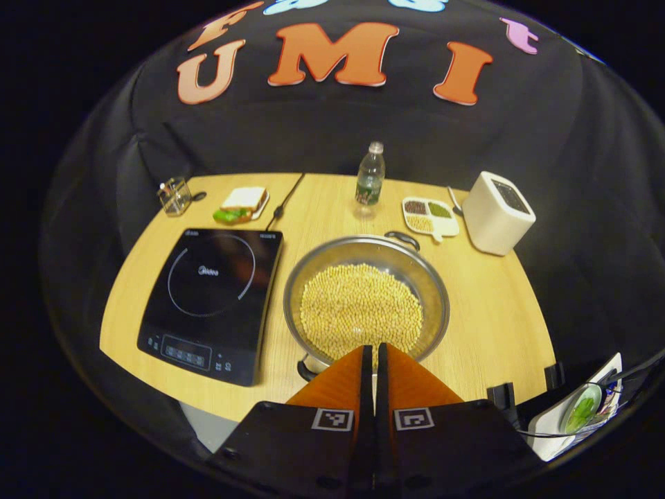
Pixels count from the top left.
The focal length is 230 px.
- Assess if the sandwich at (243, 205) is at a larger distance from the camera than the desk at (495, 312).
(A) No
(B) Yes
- (B) Yes
